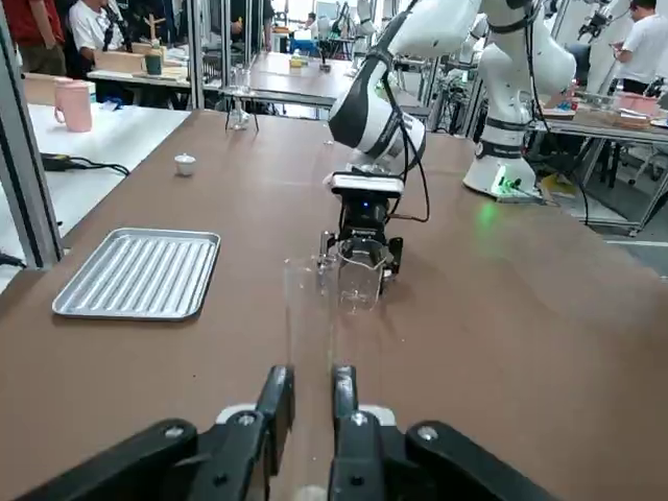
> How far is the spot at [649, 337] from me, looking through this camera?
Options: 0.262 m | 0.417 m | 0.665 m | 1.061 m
0.665 m
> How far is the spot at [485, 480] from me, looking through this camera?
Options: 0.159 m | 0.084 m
0.084 m
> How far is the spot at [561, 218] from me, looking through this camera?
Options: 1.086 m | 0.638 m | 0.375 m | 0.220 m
1.086 m
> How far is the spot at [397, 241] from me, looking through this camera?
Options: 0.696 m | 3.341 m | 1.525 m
0.696 m
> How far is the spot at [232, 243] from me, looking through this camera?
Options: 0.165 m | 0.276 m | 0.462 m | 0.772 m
0.772 m
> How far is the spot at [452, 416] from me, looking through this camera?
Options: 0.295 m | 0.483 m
0.483 m
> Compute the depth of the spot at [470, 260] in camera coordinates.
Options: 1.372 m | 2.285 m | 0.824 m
0.824 m
